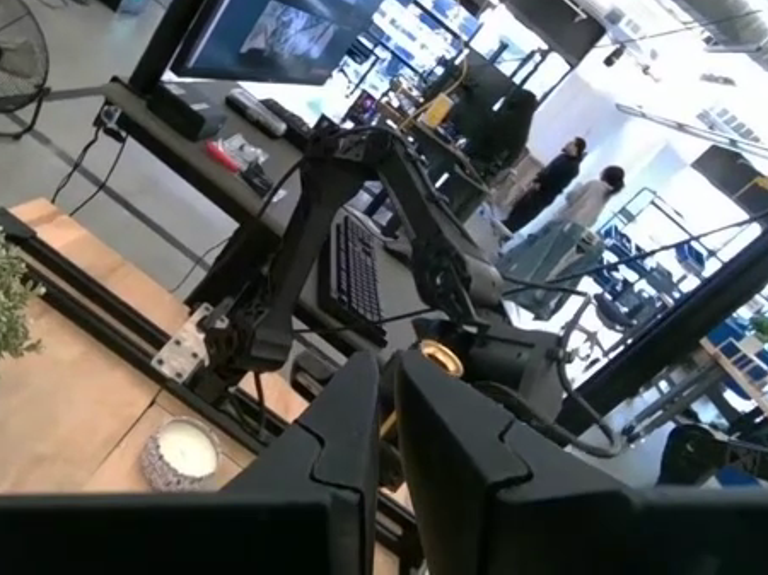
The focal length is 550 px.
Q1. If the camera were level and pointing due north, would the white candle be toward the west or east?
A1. west

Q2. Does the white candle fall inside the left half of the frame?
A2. yes

